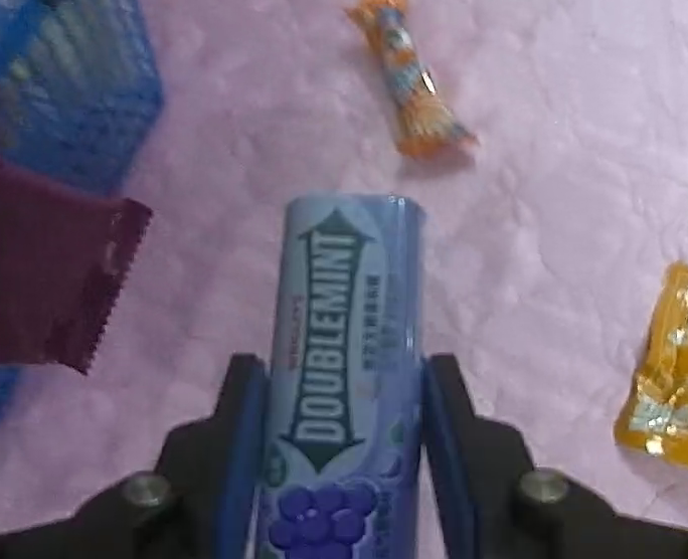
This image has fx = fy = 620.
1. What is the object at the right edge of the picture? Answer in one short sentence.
It is a shiny yellow-orange wrapped packet, partly cut off by the edge.
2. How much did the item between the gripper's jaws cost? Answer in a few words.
Can't tell from the photo.
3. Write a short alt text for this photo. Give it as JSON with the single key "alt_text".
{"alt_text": "A black gripper around a blue Doublemint container, with wrapped snacks and a blue basket on a pale pink surface."}
4. What's farther from the viewpoint: the blue Doublemint tub at (x=345, y=395) or the orange wrapped bar at (x=410, y=78)? Use a full sentence.
In this photo, of the blue Doublemint tub at (x=345, y=395) and the orange wrapped bar at (x=410, y=78), the more distant one is the orange wrapped bar.
